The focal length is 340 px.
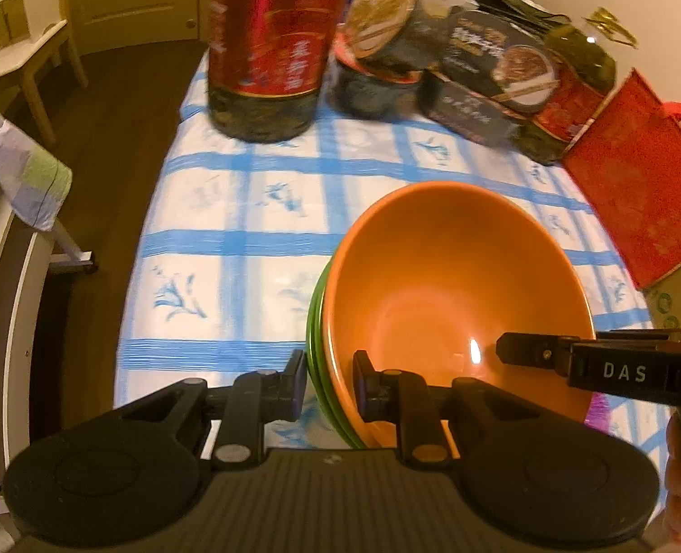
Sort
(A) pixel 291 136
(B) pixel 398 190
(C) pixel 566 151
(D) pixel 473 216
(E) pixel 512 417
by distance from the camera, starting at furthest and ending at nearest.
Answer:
1. (C) pixel 566 151
2. (A) pixel 291 136
3. (D) pixel 473 216
4. (B) pixel 398 190
5. (E) pixel 512 417

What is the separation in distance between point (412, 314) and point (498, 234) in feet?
0.224

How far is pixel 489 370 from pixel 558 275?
2.80 inches

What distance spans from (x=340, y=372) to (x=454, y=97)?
497 mm

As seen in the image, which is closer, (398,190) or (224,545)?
(224,545)

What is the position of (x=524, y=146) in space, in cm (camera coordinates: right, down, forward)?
(35.4, -24.9, 54.3)

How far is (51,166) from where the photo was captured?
0.439 metres

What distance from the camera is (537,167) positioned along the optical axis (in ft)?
1.771

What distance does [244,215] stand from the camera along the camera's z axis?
345 millimetres

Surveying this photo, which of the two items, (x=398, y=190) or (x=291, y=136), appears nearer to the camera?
(x=398, y=190)

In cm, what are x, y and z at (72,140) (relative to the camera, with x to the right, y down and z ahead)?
(-100.4, -51.4, 88.8)

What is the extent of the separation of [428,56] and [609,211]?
1.545 ft

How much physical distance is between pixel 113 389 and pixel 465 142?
2.985ft

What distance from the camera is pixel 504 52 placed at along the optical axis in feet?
1.259

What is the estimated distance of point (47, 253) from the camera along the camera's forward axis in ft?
1.709

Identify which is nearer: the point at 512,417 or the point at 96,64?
the point at 512,417

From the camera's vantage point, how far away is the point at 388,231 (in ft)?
0.530

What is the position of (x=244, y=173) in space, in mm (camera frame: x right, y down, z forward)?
(-112, -121, 371)

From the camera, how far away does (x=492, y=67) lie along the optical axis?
0.403 m

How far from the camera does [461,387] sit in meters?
0.089

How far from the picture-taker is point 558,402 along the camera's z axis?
14.2 centimetres

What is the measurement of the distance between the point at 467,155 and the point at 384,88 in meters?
0.174

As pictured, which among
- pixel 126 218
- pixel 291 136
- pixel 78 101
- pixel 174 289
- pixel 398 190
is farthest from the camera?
pixel 78 101
